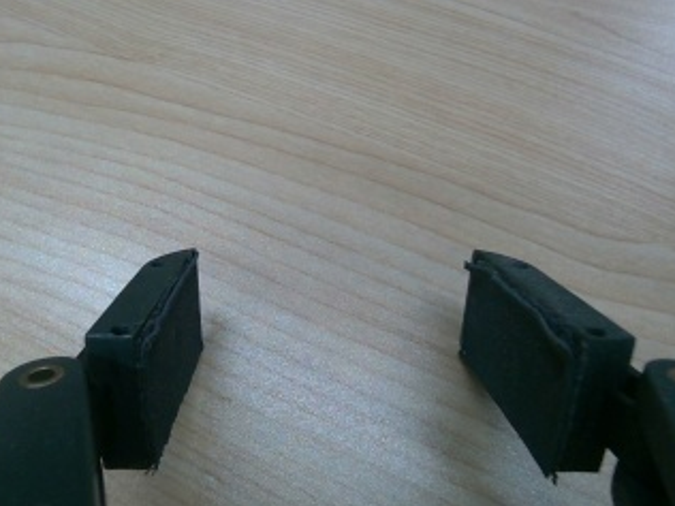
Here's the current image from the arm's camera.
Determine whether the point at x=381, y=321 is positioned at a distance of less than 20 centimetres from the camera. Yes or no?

yes

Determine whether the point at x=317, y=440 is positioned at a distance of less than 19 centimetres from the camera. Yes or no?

yes

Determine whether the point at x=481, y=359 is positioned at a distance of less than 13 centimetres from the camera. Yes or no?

yes

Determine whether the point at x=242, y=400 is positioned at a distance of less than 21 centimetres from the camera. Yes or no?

yes

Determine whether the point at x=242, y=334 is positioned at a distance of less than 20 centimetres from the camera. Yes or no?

yes

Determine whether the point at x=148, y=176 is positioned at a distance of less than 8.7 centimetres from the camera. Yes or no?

no

